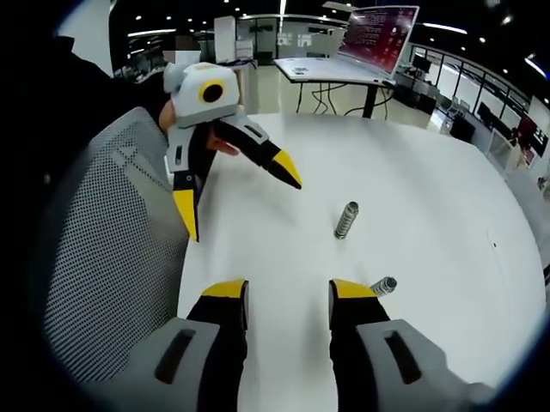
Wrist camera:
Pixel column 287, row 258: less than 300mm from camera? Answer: Yes.
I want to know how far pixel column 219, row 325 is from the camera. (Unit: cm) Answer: 6.0
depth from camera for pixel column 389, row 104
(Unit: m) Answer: 3.001
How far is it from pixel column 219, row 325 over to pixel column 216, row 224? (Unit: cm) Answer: 18.9
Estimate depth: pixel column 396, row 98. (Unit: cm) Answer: 332.3
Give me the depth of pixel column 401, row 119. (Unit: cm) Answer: 243.6
